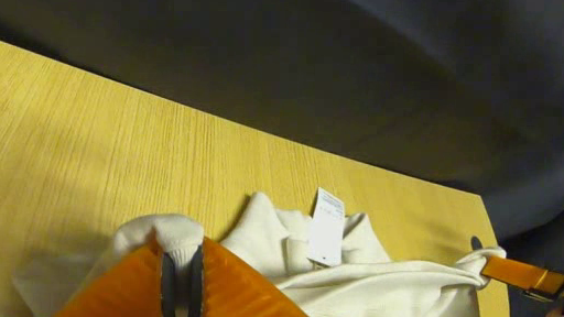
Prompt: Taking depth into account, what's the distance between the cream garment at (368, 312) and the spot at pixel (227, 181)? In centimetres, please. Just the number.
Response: 18

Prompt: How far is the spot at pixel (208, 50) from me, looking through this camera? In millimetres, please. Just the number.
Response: 265

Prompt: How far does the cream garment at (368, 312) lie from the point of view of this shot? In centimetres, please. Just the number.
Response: 27

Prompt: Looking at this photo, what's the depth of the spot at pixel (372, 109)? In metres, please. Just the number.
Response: 0.35

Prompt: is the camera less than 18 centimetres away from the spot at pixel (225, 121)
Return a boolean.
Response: false

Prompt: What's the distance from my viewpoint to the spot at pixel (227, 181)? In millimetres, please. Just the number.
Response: 292

